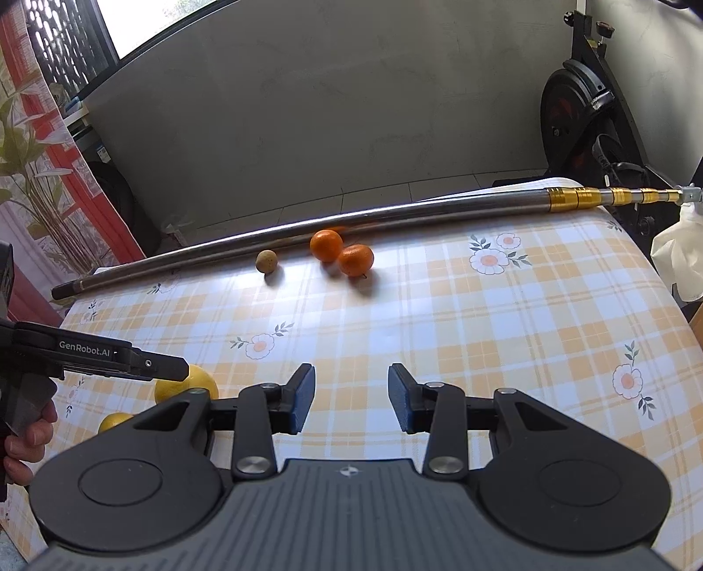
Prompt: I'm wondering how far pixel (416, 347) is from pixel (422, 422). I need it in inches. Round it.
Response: Approximately 7 inches

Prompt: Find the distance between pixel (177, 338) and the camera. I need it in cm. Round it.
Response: Approximately 35 centimeters

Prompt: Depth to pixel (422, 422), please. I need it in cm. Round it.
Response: Approximately 9 centimeters

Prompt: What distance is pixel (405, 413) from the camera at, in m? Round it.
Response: Approximately 0.10 meters

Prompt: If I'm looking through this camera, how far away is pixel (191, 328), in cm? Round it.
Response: Approximately 35 centimeters

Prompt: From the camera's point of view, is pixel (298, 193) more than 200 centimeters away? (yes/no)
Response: No

